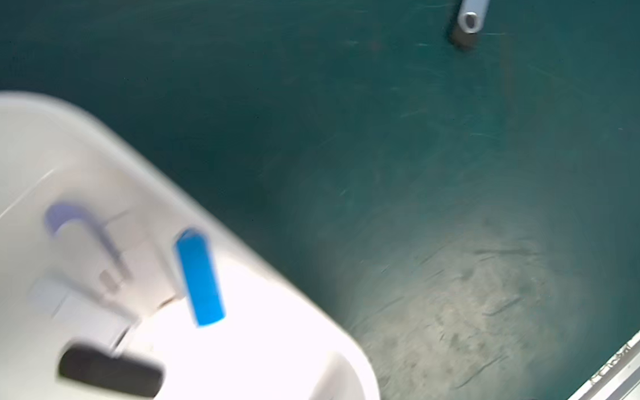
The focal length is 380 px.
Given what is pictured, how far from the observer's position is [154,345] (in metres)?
0.257

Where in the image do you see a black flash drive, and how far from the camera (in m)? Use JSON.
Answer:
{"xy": [111, 370], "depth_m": 0.256}

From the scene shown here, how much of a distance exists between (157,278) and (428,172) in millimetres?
180

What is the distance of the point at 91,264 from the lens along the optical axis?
0.257 metres

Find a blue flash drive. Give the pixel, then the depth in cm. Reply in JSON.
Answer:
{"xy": [199, 276], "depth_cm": 25.3}

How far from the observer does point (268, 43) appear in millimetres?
260

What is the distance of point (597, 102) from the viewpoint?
261mm

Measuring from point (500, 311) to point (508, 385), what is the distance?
50mm

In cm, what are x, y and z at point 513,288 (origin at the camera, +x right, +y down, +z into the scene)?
(14.4, 6.2, 26.3)

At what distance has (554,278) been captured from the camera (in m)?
0.263

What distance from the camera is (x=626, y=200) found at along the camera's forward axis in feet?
0.860

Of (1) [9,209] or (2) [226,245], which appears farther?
(1) [9,209]

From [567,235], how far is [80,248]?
32.2cm

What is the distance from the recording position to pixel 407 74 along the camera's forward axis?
261mm

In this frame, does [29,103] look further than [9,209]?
No

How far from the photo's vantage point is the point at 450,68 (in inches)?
10.27

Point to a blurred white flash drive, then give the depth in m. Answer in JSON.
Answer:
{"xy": [88, 259], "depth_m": 0.257}

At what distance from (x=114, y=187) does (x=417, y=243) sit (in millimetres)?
189

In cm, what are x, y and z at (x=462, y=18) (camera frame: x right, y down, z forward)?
(10.3, -12.3, 25.6)
